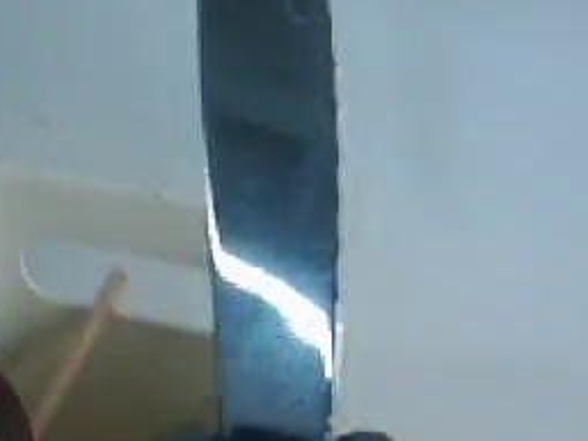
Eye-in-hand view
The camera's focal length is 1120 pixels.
Q1. Given 20 cm, is point <145, 325> nearer the camera than that?
(1) No
(2) Yes
A1. (1)

Q2. Point <518, 193>: more than 80 cm from the lens or not?
(1) No
(2) Yes
A2. (1)

Q3. Camera-to-point <362, 382> range?
(1) 44 cm
(2) 78 cm
A3. (1)

